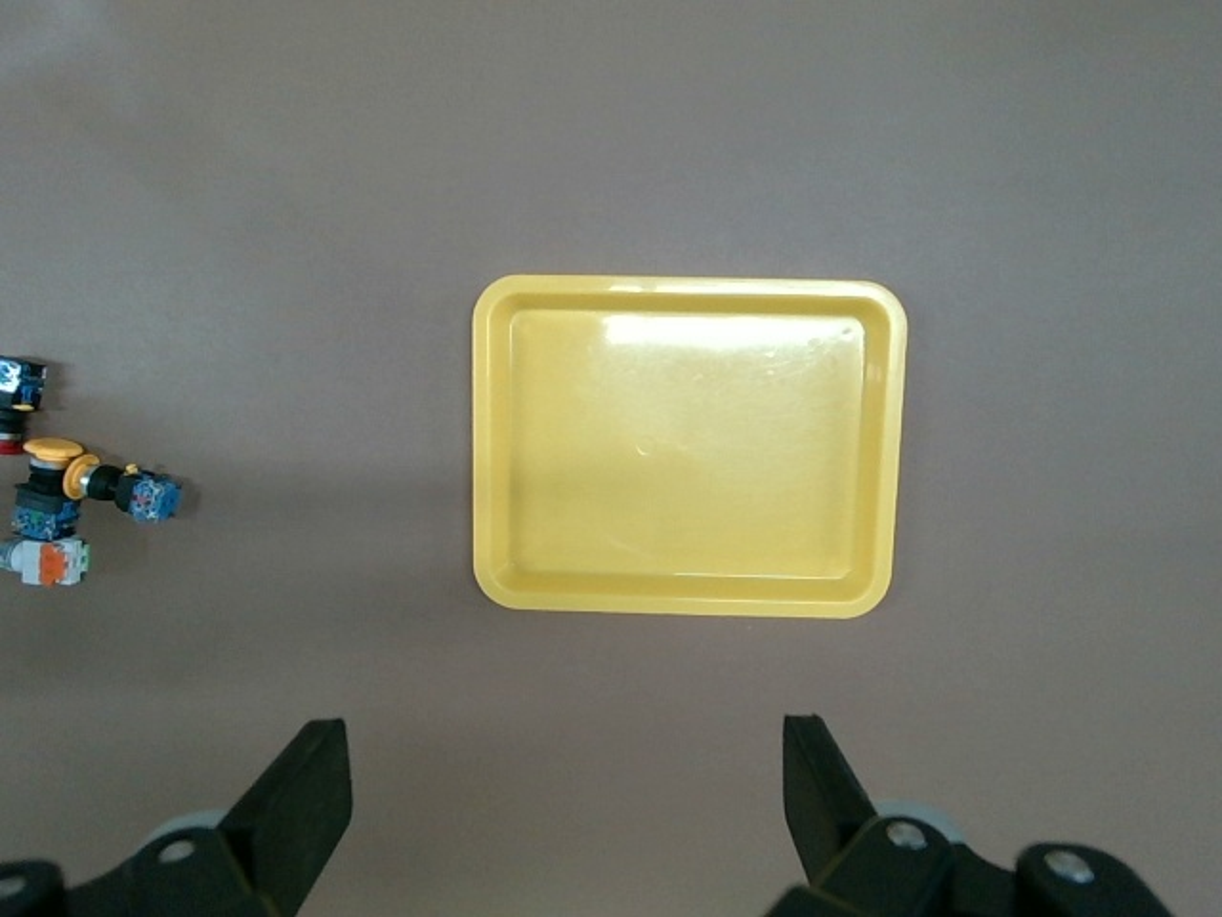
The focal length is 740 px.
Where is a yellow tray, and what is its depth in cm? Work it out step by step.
Location: (690, 438)
Endpoints: (473, 442), (897, 450)
Span in the image = sqrt((897 - 473)^2 + (450 - 442)^2) = 424 px
True span ≈ 33.1 cm
Distance = focal length * true span / span in the image = 740 * 33.1 / 424 = 57.8 cm
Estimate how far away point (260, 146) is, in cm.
58.8
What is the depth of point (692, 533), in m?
0.61
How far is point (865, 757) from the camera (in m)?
0.62
